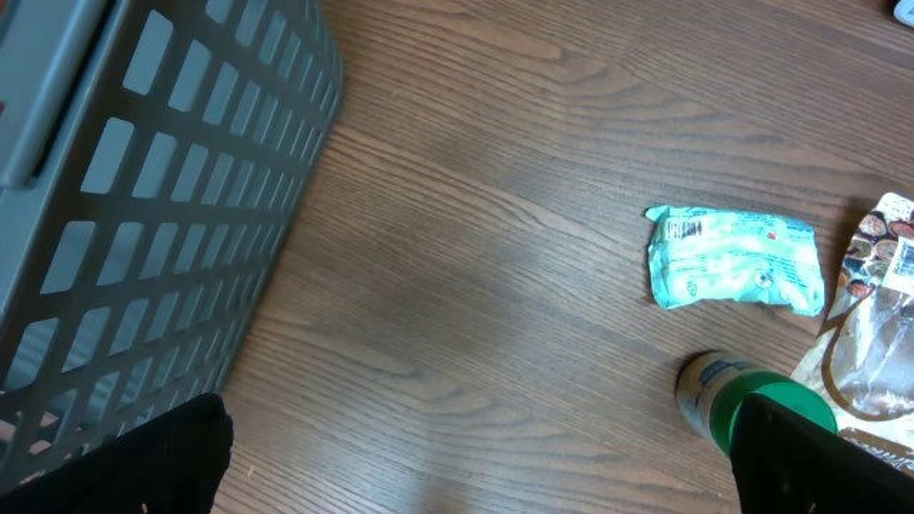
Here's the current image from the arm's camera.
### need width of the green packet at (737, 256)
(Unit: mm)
66 mm

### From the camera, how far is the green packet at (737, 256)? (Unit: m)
0.338 m

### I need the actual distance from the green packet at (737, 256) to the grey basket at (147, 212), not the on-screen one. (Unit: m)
0.363 m

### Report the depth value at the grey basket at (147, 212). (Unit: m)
0.180 m

